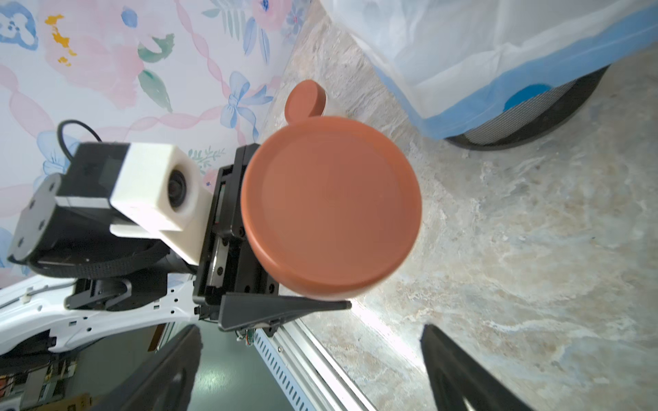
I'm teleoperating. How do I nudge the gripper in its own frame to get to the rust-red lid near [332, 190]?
Right by 0.7 cm, then up by 5.0 cm, then forward by 2.6 cm
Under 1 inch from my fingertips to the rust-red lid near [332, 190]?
No
